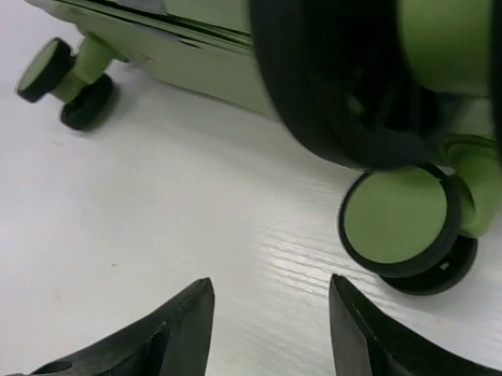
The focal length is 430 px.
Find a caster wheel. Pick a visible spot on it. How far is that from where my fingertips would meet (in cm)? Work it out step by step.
Where the fingertips would meet: pixel (270, 287), depth ~ 14.9 cm
Caster wheel: pixel (54, 59), depth ~ 29.7 cm
Ahead = object depth - fingertip depth = 29.7 - 14.9 = 14.8 cm
Right of the fingertips ~ -15.8 cm
Down from the fingertips ~ -14.1 cm
Distance = sqrt(ahead**2 + right**2 + down**2) = sqrt(14.8**2 + (-15.8)**2 + (-14.1)**2) = 25.8 cm
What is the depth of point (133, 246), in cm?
29.5
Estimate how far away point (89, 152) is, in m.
0.342
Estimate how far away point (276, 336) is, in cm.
23.8
